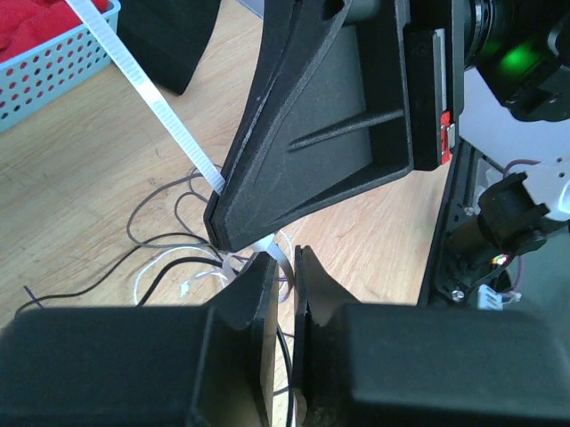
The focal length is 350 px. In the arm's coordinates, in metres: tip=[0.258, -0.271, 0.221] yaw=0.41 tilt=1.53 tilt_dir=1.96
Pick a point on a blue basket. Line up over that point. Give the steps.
Blue basket: pixel (42, 73)
Going straight down, the gripper lands at: (270, 256)
Offset right in the image ≈ -0.201 m
Offset up in the image ≈ 0.250 m
Image right, in the arm's axes = (cos(yaw), sin(yaw)) = (cos(0.41), sin(0.41)) = (0.917, 0.399)
Image up, in the arm's axes = (-sin(yaw), cos(yaw)) = (-0.399, 0.917)
Move = offset right * image right + offset up * image up = -0.201 * (0.917, 0.399) + 0.250 * (-0.399, 0.917) = (-0.284, 0.149) m
Goal = tip + move = (0.258, -0.271) + (-0.284, 0.149) = (-0.026, -0.122) m
Length of the move = sqrt((-0.284)^2 + 0.149^2) = 0.321 m
Already lined up (within 0.02 m)? 0.321 >= 0.02, so no
